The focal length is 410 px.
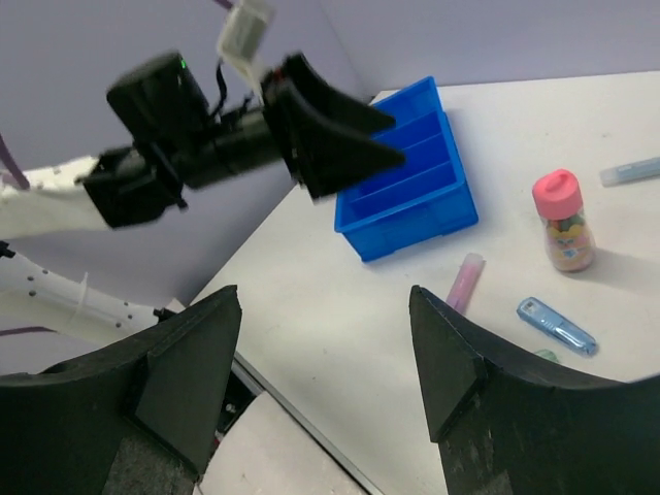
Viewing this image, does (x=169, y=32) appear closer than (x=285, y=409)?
No

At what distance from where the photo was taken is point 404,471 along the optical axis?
1.355ft

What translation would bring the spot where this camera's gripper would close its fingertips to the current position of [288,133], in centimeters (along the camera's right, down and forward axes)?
(-3.6, -11.0, 18.3)

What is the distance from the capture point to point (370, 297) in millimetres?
593

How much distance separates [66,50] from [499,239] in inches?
29.51

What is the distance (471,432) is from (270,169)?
916 millimetres

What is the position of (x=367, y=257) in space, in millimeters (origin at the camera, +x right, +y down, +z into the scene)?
(45, 20, 639)

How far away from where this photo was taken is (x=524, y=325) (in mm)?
448

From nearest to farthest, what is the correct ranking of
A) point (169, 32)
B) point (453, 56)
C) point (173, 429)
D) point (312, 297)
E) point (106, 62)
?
1. point (173, 429)
2. point (312, 297)
3. point (106, 62)
4. point (169, 32)
5. point (453, 56)

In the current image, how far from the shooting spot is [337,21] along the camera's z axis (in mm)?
948

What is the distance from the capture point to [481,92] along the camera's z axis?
796mm

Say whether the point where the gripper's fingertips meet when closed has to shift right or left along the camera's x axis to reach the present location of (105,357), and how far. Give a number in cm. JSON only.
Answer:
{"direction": "left", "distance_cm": 4.2}

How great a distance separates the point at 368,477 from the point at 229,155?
1.181 feet

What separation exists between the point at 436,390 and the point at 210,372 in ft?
0.21

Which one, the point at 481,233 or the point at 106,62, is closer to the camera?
the point at 481,233

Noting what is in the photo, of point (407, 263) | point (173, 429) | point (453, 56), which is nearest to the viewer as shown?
point (173, 429)

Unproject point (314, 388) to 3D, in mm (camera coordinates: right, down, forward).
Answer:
(-33, 192, 541)

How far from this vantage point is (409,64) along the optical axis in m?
0.91

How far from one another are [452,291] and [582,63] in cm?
46.4

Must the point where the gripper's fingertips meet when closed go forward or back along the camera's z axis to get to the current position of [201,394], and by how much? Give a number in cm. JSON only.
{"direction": "back", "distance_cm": 4.1}

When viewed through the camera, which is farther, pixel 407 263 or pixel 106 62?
pixel 106 62

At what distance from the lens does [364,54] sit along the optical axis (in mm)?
978

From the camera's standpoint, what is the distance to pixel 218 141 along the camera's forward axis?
14.29 inches

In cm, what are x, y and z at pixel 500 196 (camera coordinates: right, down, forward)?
(23.7, -7.1, 59.1)

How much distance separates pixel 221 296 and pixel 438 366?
0.07 m

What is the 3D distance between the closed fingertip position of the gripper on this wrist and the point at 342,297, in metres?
0.48

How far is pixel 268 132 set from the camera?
35.5 cm
